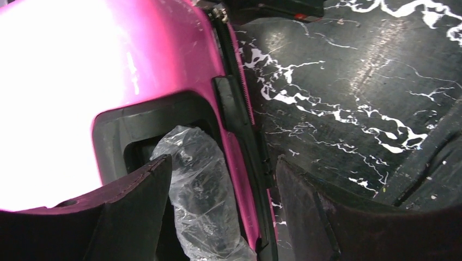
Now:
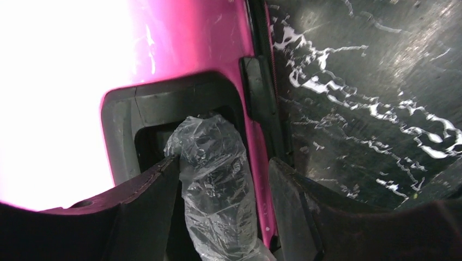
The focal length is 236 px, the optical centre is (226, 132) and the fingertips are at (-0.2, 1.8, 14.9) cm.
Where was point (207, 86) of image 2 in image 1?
[184, 103]
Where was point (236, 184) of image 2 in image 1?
[220, 184]
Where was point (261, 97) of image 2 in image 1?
[233, 110]
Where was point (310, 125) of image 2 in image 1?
[284, 134]
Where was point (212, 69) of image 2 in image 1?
[188, 89]
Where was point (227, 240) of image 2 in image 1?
[216, 237]
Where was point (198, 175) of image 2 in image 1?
[187, 179]
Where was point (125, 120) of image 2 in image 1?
[114, 138]
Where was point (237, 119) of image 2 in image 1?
[213, 130]
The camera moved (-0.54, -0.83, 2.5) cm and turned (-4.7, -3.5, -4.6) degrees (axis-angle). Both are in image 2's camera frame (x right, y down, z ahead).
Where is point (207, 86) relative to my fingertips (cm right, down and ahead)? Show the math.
In image 1: (184, 103)
Lens distortion: small
Without the rotation = (184, 103) rotated by (4.7, 3.5, 4.6) degrees = (201, 81)
Shift in x = 201 − 207 = -6 px, too small to triangulate
Estimated depth ≈ 13.3 cm
Right of the camera = (x − centre x) × depth / focal length = (207 − 226) × 13.3 / 236 = -1.1 cm
Down from the camera = (y − centre y) × depth / focal length = (86 − 132) × 13.3 / 236 = -2.6 cm
From the fingertips = (right, down, depth) − fingertips = (-1.1, -2.6, 13.3) − (-0.2, 1.8, 14.9) = (-0.9, -4.4, -1.6) cm
Would the fingertips close on that exact spot? no
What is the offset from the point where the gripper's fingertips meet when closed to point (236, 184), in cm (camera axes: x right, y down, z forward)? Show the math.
In image 1: (220, 184)
Lens distortion: small
Without the rotation = (220, 184) rotated by (4.7, 3.5, 4.6) degrees = (231, 164)
Shift in y = 164 − 184 = -20 px
Pixels from centre = 164 − 132 = 32 px
Depth = (focal length × move down − pixels from centre × move ahead) / shift = (236 × (-0.83) − 32 × 2.5) / (-20) = (-195.88 − 80) / (-20) = -275.88 / (-20) = 13.8 cm
Right of the camera = (x − centre x) × depth / focal length = (236 − 226) × 13.8 / 236 = 0.6 cm
Down from the camera = (y − centre y) × depth / focal length = (184 − 132) × 13.8 / 236 = 3.0 cm
From the fingertips = (right, down, depth) − fingertips = (0.6, 3.0, 13.8) − (-0.2, 1.8, 14.9) = (0.8, 1.2, -1.1) cm
Would the fingertips close on that exact spot? yes
